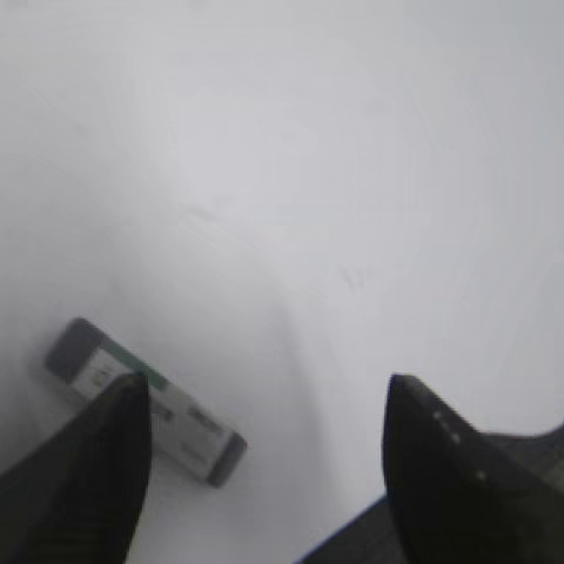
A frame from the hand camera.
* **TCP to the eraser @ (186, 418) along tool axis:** 3.0 cm
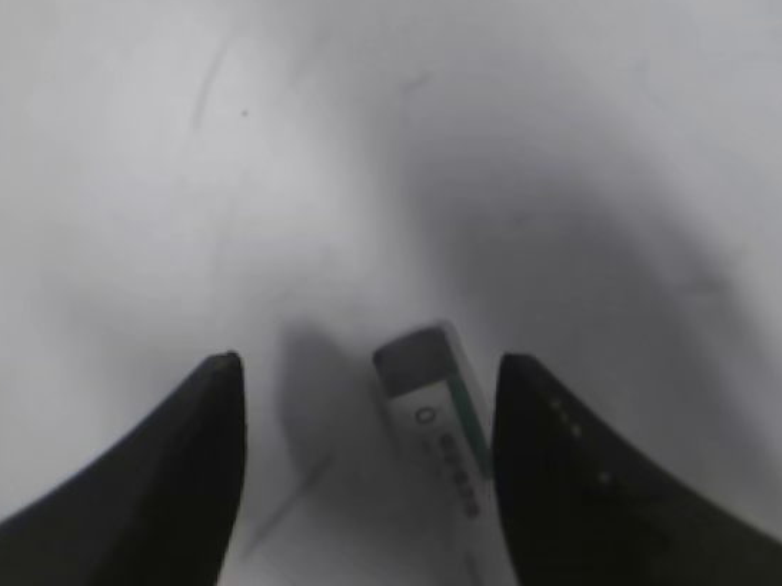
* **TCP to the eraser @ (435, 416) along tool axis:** 1.7 cm
